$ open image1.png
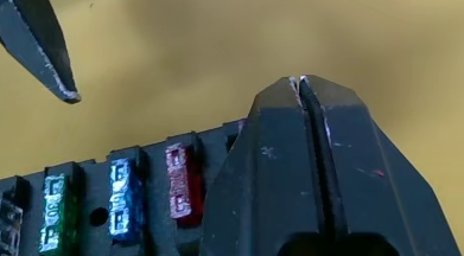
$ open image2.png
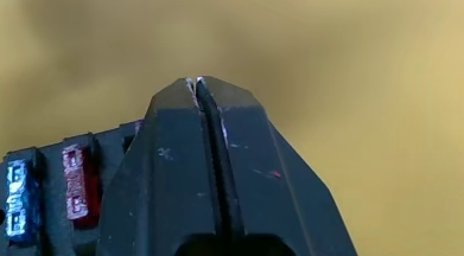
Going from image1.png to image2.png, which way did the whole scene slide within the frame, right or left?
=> Left
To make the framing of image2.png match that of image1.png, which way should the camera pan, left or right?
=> Left
